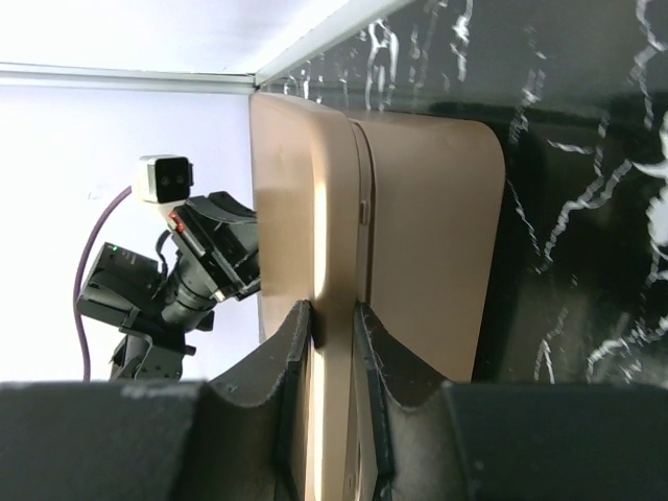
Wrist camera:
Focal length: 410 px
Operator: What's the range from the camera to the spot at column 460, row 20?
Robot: 18.0 centimeters
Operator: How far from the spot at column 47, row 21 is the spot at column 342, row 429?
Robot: 49.6 centimeters
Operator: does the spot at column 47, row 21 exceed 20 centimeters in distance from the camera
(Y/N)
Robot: Y
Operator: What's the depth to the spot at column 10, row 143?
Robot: 65.1 centimeters
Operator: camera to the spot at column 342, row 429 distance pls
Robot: 15.6 centimeters
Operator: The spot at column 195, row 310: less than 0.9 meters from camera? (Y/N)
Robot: Y
